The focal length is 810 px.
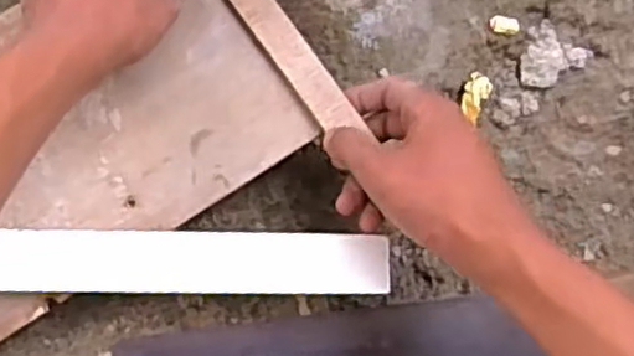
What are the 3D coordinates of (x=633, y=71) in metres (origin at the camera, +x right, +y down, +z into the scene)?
(0.218, -0.075, 0.599)

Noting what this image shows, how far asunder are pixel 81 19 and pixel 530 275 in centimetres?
24.4

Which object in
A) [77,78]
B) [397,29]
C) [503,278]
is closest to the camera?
[77,78]

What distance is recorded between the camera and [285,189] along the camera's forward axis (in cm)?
53.3

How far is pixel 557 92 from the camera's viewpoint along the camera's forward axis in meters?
0.59

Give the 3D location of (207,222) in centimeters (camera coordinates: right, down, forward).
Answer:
(-7.1, 2.9, 51.9)

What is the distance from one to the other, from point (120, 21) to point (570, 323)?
0.838ft

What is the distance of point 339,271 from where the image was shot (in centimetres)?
48.1

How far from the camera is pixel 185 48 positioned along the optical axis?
49.6 centimetres

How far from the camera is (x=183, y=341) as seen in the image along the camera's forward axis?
0.51 m

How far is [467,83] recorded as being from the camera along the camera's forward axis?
577mm

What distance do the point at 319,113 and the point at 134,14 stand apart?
0.13m

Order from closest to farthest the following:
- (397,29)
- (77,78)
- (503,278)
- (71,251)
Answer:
(77,78), (503,278), (71,251), (397,29)

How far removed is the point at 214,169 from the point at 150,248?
61 mm

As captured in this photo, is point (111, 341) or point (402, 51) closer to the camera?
point (111, 341)

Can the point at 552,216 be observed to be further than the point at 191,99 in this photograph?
Yes

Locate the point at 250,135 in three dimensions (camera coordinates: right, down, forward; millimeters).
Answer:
(-41, -26, 493)

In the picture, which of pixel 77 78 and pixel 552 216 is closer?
pixel 77 78

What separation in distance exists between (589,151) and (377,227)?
0.19m

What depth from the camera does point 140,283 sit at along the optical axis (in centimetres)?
47.2

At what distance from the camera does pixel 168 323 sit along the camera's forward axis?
0.51 m

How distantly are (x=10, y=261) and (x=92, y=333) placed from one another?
81 mm

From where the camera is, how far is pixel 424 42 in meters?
0.56
